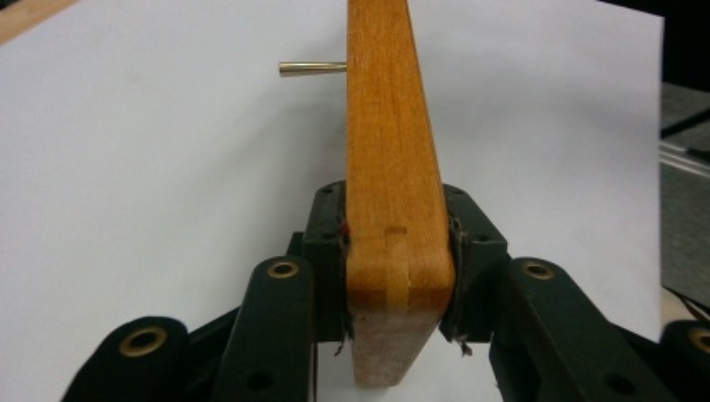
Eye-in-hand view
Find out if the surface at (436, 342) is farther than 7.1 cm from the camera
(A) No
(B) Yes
B

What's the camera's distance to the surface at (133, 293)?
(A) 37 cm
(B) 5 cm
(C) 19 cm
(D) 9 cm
C

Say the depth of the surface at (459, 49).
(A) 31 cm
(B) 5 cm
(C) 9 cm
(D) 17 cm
A

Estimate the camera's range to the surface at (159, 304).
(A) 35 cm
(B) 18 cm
B

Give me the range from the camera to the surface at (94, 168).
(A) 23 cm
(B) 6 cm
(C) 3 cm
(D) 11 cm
A

